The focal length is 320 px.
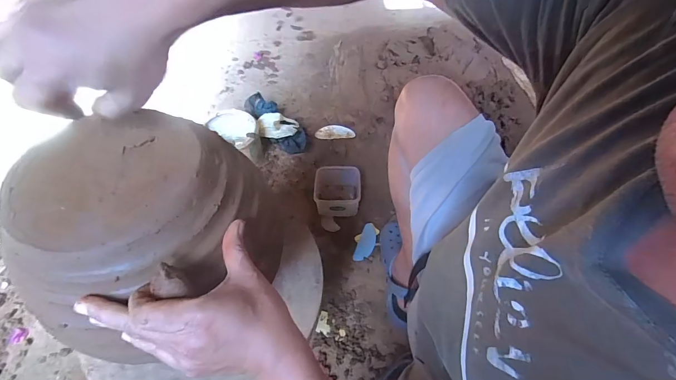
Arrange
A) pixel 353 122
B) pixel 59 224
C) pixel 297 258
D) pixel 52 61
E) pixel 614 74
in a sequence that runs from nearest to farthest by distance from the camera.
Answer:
1. pixel 614 74
2. pixel 52 61
3. pixel 59 224
4. pixel 297 258
5. pixel 353 122

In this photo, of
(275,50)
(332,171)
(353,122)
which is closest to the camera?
(332,171)

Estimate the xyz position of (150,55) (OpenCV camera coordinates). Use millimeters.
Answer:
(-153, -110, 264)

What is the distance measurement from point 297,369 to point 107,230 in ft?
0.650

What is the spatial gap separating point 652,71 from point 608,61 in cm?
2.6

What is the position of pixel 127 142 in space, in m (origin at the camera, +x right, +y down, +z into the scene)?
(-0.211, -0.047, 0.324)

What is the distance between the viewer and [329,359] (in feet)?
2.428

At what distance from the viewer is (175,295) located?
0.263 meters

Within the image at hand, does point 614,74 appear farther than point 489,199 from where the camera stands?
No

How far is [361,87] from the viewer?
129.4 cm

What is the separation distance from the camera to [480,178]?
54.0 cm

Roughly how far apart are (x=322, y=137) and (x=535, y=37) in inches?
35.95

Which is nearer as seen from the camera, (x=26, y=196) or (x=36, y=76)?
(x=36, y=76)

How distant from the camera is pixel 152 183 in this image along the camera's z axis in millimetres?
300

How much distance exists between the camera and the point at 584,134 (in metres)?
0.215

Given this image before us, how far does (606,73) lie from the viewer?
0.204 m

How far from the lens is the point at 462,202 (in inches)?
21.64

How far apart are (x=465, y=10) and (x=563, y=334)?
25.6 centimetres

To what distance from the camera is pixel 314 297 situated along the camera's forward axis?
0.561 meters

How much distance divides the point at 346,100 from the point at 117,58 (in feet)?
3.479

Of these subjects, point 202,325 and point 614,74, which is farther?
point 202,325

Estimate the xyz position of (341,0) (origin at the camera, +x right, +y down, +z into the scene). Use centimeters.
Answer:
(0.3, -18.7, 32.0)

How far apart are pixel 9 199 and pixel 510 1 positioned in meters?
0.452
